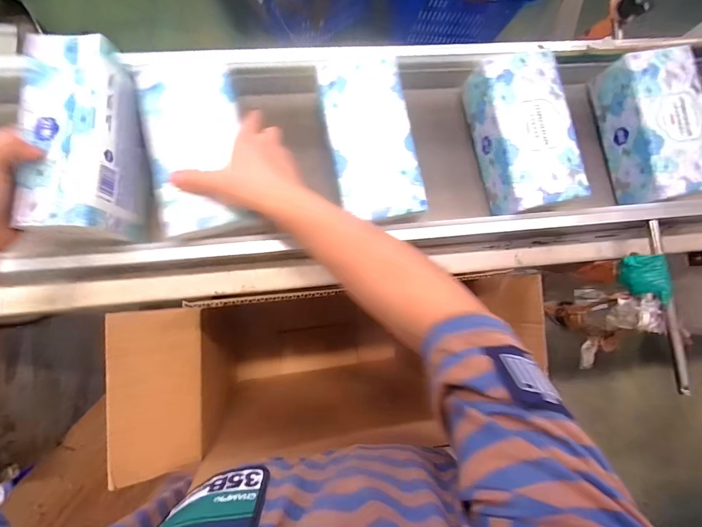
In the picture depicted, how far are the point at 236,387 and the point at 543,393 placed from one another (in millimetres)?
554

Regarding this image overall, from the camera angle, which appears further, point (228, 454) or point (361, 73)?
point (228, 454)

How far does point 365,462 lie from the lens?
0.273 m

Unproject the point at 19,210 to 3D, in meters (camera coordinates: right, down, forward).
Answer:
(-0.277, -0.044, 0.296)

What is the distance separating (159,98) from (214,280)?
19.3 cm

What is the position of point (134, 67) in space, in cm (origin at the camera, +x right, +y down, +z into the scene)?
(-21.7, -19.5, 35.4)

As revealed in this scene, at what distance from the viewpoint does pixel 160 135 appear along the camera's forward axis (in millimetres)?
352

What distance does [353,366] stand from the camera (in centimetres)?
81.0

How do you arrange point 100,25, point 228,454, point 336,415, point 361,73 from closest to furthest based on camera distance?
point 361,73 < point 228,454 < point 336,415 < point 100,25

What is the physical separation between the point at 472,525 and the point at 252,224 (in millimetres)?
286

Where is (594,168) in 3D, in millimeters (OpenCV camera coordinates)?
(319, -125, 474)

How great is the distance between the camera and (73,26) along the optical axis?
4.065 ft

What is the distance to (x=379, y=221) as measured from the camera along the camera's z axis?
36.8cm

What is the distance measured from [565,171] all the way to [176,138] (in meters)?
0.408

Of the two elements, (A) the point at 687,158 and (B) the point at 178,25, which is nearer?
(A) the point at 687,158

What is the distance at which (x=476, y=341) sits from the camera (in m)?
0.247

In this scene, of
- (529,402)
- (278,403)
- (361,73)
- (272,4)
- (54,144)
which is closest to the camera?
(529,402)

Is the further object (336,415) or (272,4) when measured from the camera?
(272,4)

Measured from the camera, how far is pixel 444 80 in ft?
1.542

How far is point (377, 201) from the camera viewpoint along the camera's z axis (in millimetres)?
367

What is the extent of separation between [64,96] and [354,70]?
0.269m

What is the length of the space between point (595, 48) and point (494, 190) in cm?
19.8

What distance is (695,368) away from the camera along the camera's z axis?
1.622 meters
